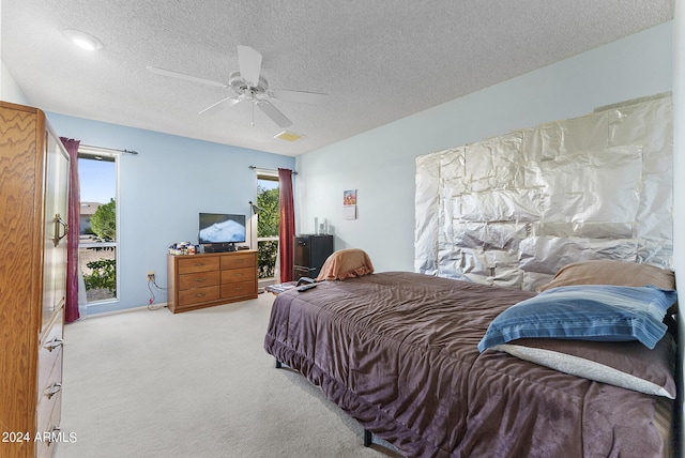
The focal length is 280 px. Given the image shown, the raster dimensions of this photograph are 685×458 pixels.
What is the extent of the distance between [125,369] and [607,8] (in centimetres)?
458

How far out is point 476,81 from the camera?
2.80 m

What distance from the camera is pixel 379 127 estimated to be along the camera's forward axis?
411 cm

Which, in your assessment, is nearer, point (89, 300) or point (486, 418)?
point (486, 418)

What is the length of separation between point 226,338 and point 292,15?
10.1 feet

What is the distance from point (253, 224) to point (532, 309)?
16.0 ft

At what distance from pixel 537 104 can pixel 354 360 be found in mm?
2757

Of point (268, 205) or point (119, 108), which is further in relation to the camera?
point (268, 205)

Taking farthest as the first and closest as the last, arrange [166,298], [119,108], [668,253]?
[166,298] > [119,108] > [668,253]

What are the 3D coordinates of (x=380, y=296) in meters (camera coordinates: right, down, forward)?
(0.29, 0.52, 2.13)

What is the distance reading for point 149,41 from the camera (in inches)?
85.3

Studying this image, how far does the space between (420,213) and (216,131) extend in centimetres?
323

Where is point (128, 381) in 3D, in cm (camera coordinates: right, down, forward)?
(-172, 123, 224)

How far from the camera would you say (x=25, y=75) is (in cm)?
265

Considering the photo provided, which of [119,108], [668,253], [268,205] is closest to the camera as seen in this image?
[668,253]

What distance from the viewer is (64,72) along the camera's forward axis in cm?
261

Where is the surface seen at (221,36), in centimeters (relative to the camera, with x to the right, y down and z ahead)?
(-93, -146, 212)

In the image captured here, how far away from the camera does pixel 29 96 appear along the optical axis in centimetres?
310

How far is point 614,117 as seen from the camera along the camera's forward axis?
6.96ft

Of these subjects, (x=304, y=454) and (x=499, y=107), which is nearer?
(x=304, y=454)

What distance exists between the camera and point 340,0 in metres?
1.79

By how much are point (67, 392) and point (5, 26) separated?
2694mm

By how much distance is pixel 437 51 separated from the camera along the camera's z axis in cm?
232
